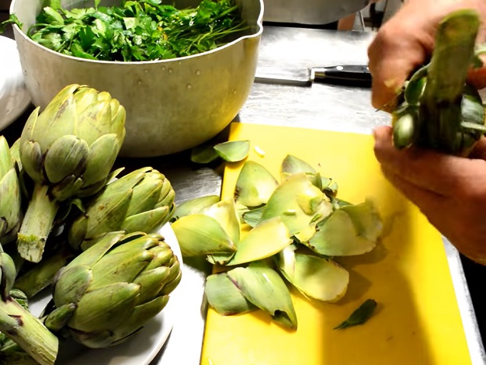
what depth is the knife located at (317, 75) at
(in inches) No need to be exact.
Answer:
38
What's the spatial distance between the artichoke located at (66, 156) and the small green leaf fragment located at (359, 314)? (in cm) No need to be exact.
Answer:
29
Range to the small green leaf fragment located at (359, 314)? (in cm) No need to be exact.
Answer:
70
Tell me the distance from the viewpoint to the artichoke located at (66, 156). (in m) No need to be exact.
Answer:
0.62
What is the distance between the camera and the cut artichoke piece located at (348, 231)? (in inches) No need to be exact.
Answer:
29
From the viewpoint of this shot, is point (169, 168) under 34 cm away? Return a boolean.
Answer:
False
